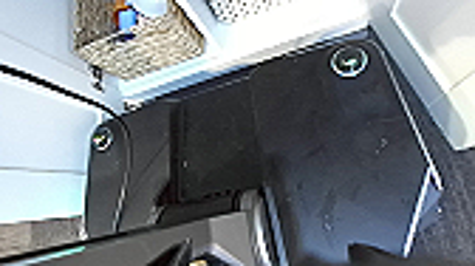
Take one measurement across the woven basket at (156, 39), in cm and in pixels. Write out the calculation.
Real size ≈ 36.9 cm
Edge pixels: (74, 39), (202, 39)
Apparent size = 202 − 74 = 128 px
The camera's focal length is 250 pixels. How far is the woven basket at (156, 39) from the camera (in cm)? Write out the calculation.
Distance from the camera = focal length × real size ÷ apparent size = 250 × 36.9 ÷ 128 = 72.1 cm
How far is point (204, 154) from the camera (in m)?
0.510
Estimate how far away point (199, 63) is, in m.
0.736
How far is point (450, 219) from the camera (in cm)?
54.4
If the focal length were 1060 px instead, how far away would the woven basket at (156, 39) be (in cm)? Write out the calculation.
Distance from the camera = focal length × real size ÷ apparent size = 1060 × 36.9 ÷ 128 = 305.6 cm
